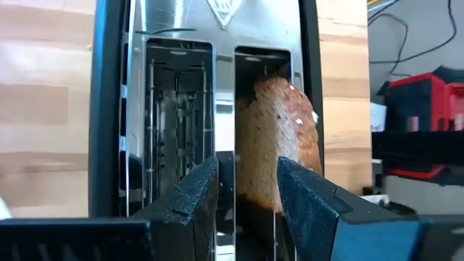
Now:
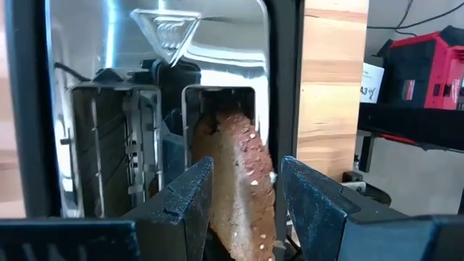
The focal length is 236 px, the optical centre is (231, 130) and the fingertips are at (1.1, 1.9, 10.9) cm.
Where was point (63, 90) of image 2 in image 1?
[139, 44]
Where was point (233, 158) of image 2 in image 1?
[274, 113]
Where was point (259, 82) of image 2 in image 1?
[293, 46]
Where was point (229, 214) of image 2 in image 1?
[270, 170]
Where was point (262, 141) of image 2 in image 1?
[301, 93]
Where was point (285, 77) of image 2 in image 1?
[313, 50]
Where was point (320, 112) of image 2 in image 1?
[336, 124]
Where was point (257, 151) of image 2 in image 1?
[297, 97]
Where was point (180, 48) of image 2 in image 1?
[230, 13]
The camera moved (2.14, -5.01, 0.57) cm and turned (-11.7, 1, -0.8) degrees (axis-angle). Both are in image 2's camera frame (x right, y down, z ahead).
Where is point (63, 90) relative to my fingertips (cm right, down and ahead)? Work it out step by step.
Same point in image 1: (139, 44)
Lens distortion: small
Without the rotation = (139, 44) rotated by (11.7, -1, 0.8) degrees = (126, -18)
Disparity in y = -18 − 90 = -108 px
Pixels from centre = -18 − 130 = -148 px
Depth = (focal length × move down − pixels from centre × move ahead) ÷ disparity = (236 × (-5.01) − (-148) × 0.57) ÷ (-108) = (-1182.36 − (-84.36)) ÷ (-108) = -1098 ÷ (-108) = 10.2 cm
Right of the camera ≈ -7.4 cm
Down from the camera ≈ -1.8 cm
From the fingertips = (right, down, depth) − fingertips = (-7.4, -1.8, 10.2) − (1.1, 1.9, 10.9) = (-8.5, -3.7, -0.7) cm
If I closed now, would that point be between the fingertips? no
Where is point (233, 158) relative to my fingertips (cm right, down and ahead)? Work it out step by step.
Same point in image 1: (274, 113)
Lens distortion: small
Without the rotation = (274, 113) rotated by (11.7, -1, 0.8) degrees = (272, 64)
Disparity in y = 64 − 158 = -94 px
Pixels from centre = 64 − 130 = -66 px
Depth = (focal length × move down − pixels from centre × move ahead) ÷ disparity = (236 × (-5.01) − (-66) × 0.57) ÷ (-94) = (-1182.36 − (-37.62)) ÷ (-94) = -1144.74 ÷ (-94) = 12.2 cm
Right of the camera = (x − centre x) × depth ÷ focal length = (233 − 231) × 12.2 ÷ 236 = 0.1 cm
Down from the camera = (y − centre y) × depth ÷ focal length = (158 − 130) × 12.2 ÷ 236 = 1.4 cm
From the fingertips = (right, down, depth) − fingertips = (0.1, 1.4, 12.2) − (1.1, 1.9, 10.9) = (-1.0, -0.5, 1.3) cm
If I closed now, would that point be between the fingertips? maybe
